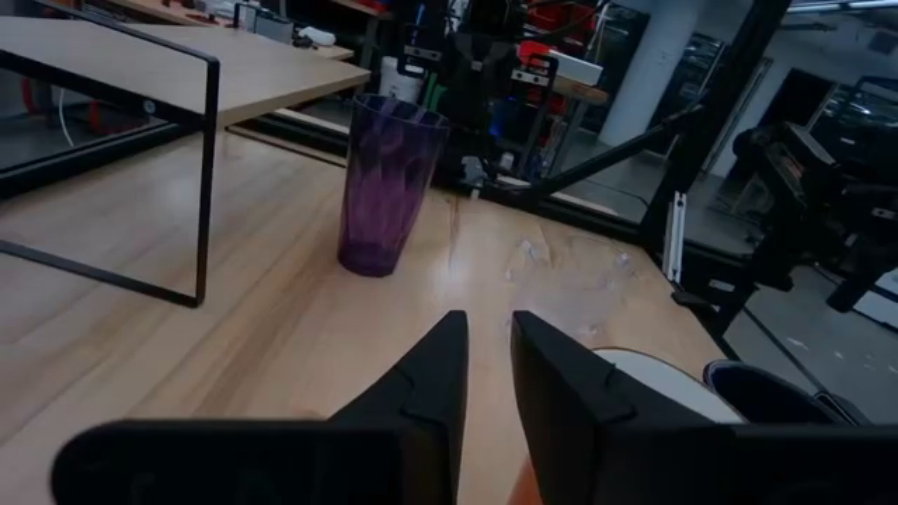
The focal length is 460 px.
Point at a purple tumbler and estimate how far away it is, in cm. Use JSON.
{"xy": [400, 132], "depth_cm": 37.2}
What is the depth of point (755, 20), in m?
0.637
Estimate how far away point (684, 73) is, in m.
4.712
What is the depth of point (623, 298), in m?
0.586
